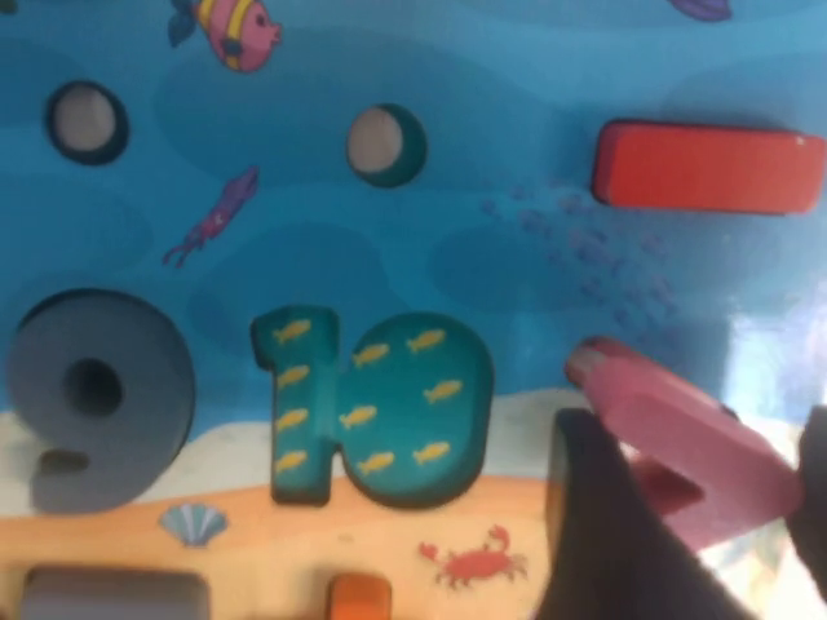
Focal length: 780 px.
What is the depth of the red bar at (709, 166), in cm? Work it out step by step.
Actual size ≈ 1.3 cm
Edges: (707, 210), (711, 125)
Size in pixels = √((711 - 707)² + (210 - 125)²) = 85 px
Depth = focal length · actual size / size in pixels = 780 · 1.3 / 85 = 11.9 cm
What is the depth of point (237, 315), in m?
0.13
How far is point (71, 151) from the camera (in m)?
0.12
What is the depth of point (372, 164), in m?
0.13
